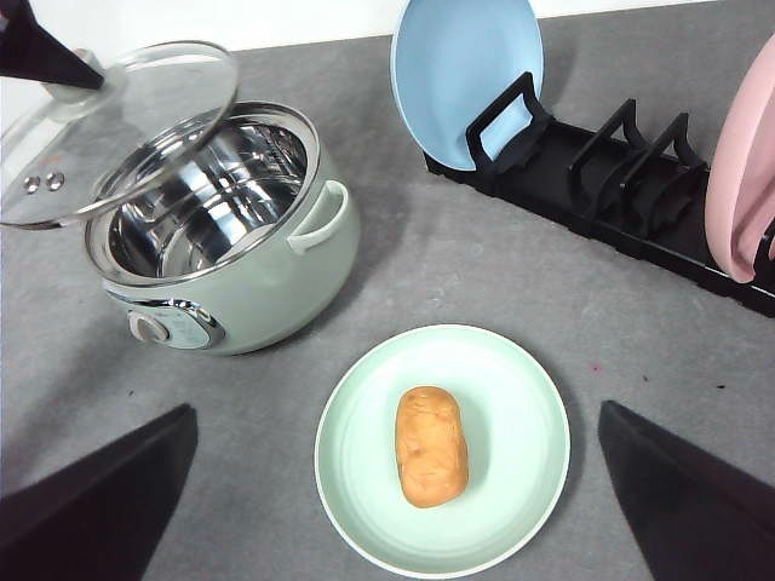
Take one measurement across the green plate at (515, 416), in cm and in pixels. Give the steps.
Actual size ≈ 19.8 cm
Edge pixels: (314, 452), (569, 452)
Size in pixels = 569 − 314 = 255 px
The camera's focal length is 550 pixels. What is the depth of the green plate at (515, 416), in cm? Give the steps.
Distance from the camera = focal length × actual size ÷ size in pixels = 550 × 19.8 ÷ 255 = 42.7 cm
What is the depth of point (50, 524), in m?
0.072
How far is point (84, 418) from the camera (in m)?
0.561
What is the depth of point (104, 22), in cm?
99.9
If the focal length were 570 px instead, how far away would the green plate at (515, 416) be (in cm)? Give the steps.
Distance from the camera = focal length × actual size ÷ size in pixels = 570 × 19.8 ÷ 255 = 44.3 cm
